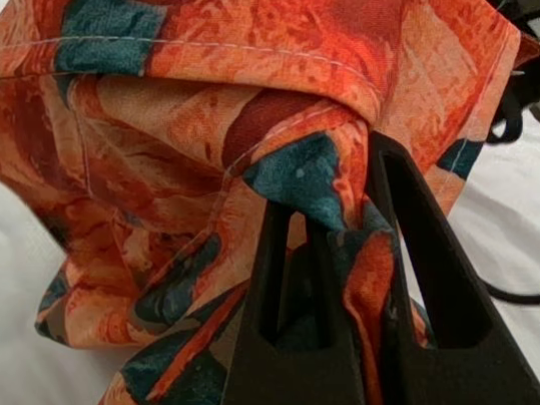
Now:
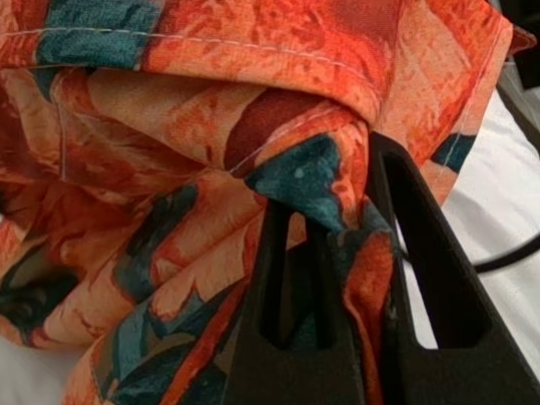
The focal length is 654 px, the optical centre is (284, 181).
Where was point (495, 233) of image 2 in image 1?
[535, 237]
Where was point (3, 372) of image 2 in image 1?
[85, 390]
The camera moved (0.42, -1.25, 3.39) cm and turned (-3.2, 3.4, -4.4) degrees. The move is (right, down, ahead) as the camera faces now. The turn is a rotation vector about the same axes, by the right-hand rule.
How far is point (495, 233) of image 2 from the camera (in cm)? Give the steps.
In image 1: (535, 237)
Lens distortion: small
Without the rotation = (535, 237) rotated by (3.2, -3.4, 4.4) degrees = (487, 217)
Parallax in y = 217 - 233 = -16 px
Pixels from centre = 217 - 181 = 36 px
Depth = (focal length · move down - pixels from centre · move ahead) / parallax = (654 · (-1.25) - 36 · 3.39) / (-16) = (-817.5 - 122.04) / (-16) = -939.54 / (-16) = 58.7 cm
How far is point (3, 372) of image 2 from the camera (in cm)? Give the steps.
In image 1: (85, 390)
Lens distortion: small
Without the rotation = (85, 390) rotated by (3.2, -3.4, 4.4) degrees = (31, 337)
Parallax in y = 337 - 372 = -35 px
Pixels from centre = 337 - 181 = 156 px
Depth = (focal length · move down - pixels from centre · move ahead) / parallax = (654 · (-1.25) - 156 · 3.39) / (-35) = (-817.5 - 528.84) / (-35) = -1346.34 / (-35) = 38.5 cm
